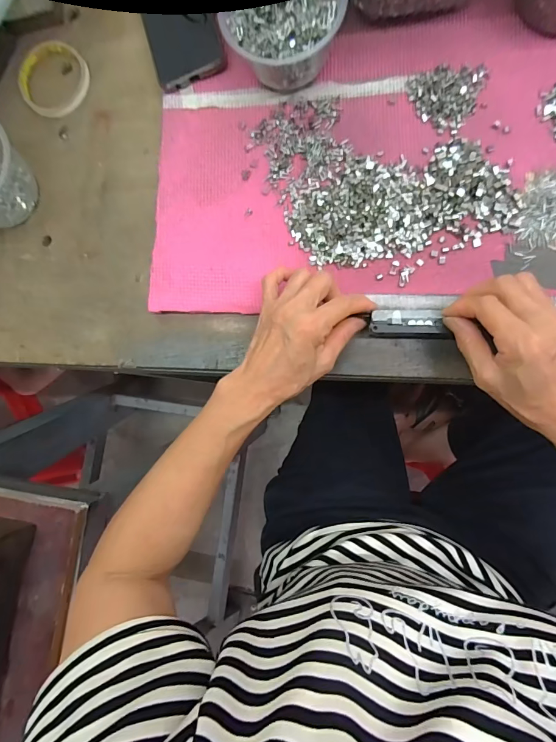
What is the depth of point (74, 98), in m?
0.429
